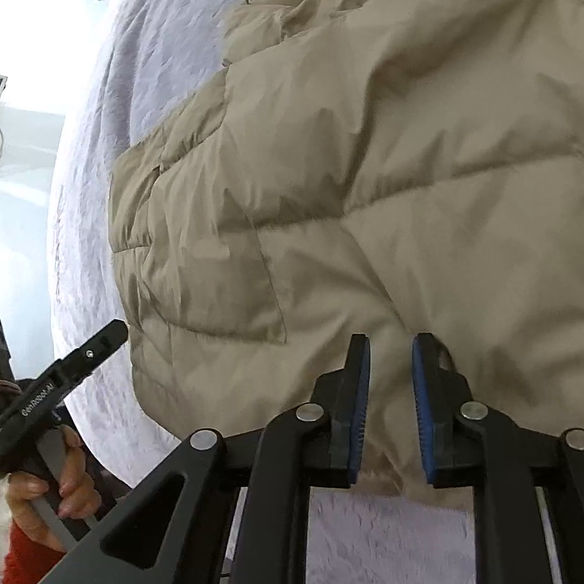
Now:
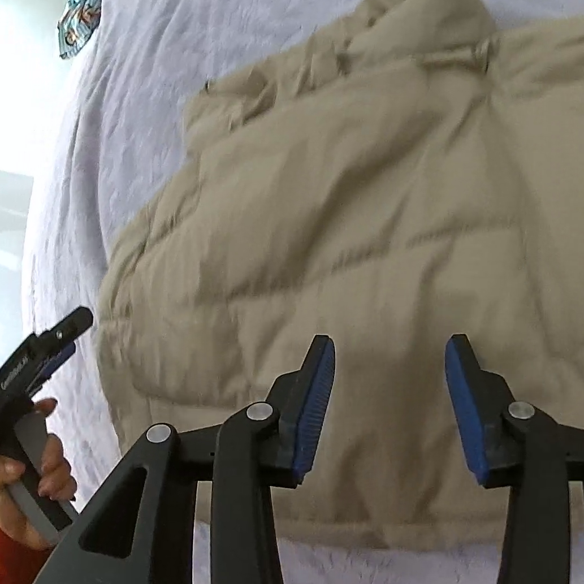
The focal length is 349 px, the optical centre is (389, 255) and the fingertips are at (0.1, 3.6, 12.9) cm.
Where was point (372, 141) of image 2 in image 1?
[423, 42]
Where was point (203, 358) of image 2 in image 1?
[230, 290]
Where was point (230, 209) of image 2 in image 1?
[260, 126]
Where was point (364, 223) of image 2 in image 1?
[407, 146]
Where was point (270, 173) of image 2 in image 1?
[306, 86]
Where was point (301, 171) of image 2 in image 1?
[341, 82]
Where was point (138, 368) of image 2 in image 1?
[158, 301]
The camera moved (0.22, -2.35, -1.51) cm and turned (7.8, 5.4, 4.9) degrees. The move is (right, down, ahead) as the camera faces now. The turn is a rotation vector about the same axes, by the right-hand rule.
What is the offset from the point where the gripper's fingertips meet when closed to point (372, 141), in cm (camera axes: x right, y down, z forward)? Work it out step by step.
Match in image 1: (423, 42)
Lens distortion: too large to triangulate
Depth by eye ≈ 16.6 cm
Right of the camera ≈ -0.8 cm
Down from the camera ≈ -5.7 cm
From the fingertips = (right, down, depth) - fingertips = (-0.8, -5.7, 16.6) - (0.1, 3.6, 12.9) = (-0.9, -9.3, 3.7) cm
Between the fingers? no
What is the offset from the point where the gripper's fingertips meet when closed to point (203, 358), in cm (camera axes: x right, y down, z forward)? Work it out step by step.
Match in image 1: (230, 290)
Lens distortion: too large to triangulate
Depth by eye ≈ 17.5 cm
Right of the camera ≈ -10.7 cm
Down from the camera ≈ 5.9 cm
From the fingertips = (right, down, depth) - fingertips = (-10.7, 5.9, 17.5) - (0.1, 3.6, 12.9) = (-10.8, 2.3, 4.6) cm
Between the fingers? no
